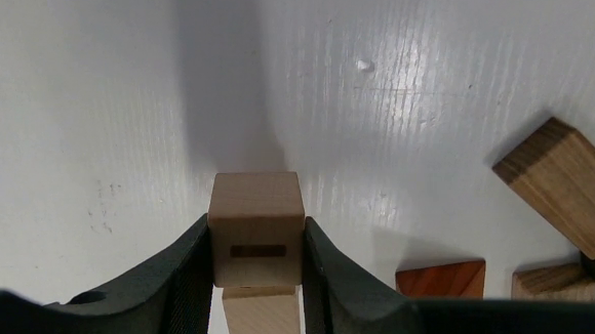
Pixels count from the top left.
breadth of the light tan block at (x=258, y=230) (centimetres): 3.0
